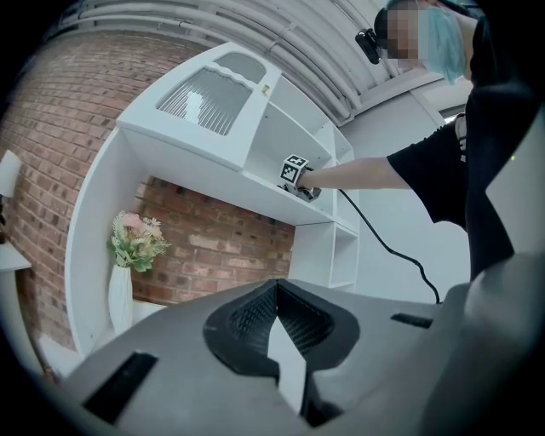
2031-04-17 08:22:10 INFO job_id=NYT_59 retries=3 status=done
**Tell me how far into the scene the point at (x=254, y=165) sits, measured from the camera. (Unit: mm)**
585

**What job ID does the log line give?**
NYT_59

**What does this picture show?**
A person in a face mask reaches toward a white cabinet with a handheld device, seen from a camera above a black gripper.

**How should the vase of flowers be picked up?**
Gently, by the vase, keeping it upright

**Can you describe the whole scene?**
A white cabinet with open shelves and a glass-paned door stands against a red brick wall, with flowers in a white vase in its lower part. On the right, a person in dark clothes and a face mask reaches toward a shelf with a device that has a black-and-white marker and a cable. Black gripper fingers are at the bottom of the view.

